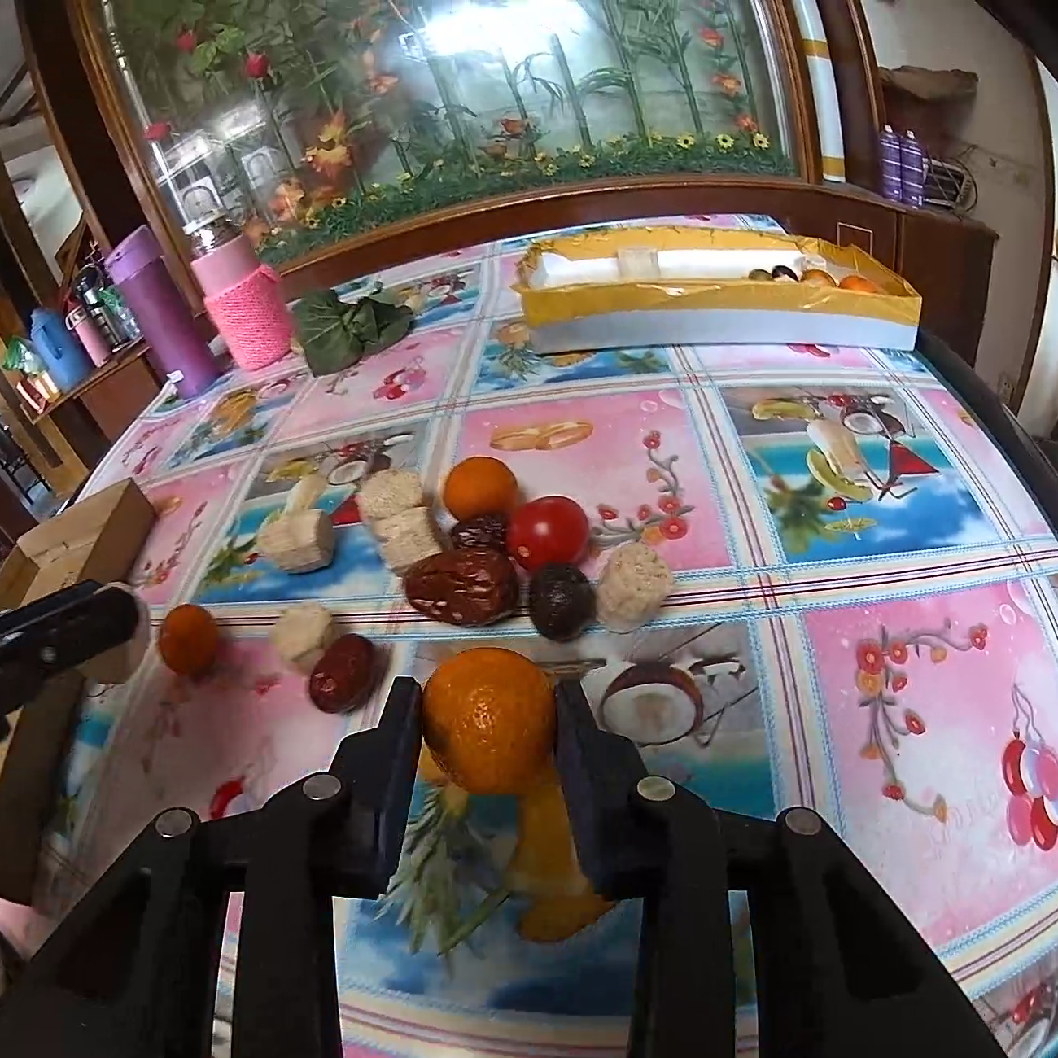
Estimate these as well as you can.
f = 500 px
(1) If you stuck a marker halfway between the dark fruit near x=561, y=601 and the red date near x=343, y=674, which side of the marker would the red date near x=343, y=674 be on, right or left?
Solution: left
(2) Passing an item from the spot of the tomato near x=548, y=534 to the spot of the red date near x=343, y=674, which image direction does it move: left or right?
Solution: left
(3) Which side, right or left, should the arm veer to avoid clipping the beige chunk near x=303, y=640?
Solution: right
(4) Turn this picture through a full turn: is the yellow tray near x=718, y=314 then on the left or right of it?
Solution: right
(5) Would cropping away the right half of this picture keep the beige chunk near x=303, y=640 in view?
Solution: yes
